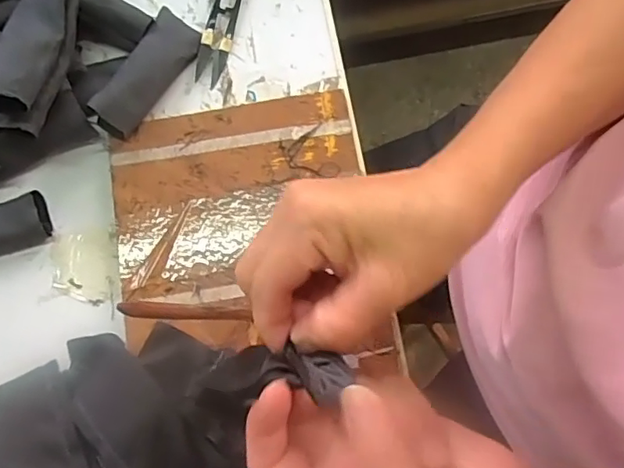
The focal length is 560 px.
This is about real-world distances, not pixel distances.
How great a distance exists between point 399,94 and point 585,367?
3.258 feet

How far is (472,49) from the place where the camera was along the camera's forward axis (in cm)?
120.1

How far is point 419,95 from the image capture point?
120.7 cm

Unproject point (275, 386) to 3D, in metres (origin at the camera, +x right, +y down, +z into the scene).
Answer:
(-0.015, 0.061, 0.228)

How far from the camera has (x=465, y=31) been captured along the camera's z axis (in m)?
1.125

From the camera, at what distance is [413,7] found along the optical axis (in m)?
1.038

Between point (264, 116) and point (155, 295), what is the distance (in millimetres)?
150

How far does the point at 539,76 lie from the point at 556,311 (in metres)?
0.123

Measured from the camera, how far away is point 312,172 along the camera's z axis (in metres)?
0.400

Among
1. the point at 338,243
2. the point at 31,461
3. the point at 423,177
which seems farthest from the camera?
the point at 31,461

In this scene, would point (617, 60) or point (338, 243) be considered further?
point (617, 60)

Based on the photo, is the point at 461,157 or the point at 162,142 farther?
the point at 162,142

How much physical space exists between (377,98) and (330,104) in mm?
820

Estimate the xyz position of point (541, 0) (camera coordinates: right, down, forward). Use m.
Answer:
(0.430, -0.439, 1.056)

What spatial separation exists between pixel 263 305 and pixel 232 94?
0.234 metres

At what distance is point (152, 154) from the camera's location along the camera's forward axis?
402mm

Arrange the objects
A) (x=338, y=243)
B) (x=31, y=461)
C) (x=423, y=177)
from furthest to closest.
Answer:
(x=31, y=461) → (x=423, y=177) → (x=338, y=243)

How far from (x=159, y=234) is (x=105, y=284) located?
0.054 meters

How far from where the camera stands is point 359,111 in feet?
3.871

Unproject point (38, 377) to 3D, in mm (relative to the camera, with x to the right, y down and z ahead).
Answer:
(-178, 94, 363)

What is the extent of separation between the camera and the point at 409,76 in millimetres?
1207

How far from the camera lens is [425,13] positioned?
3.459 feet

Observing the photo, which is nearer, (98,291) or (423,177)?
(423,177)
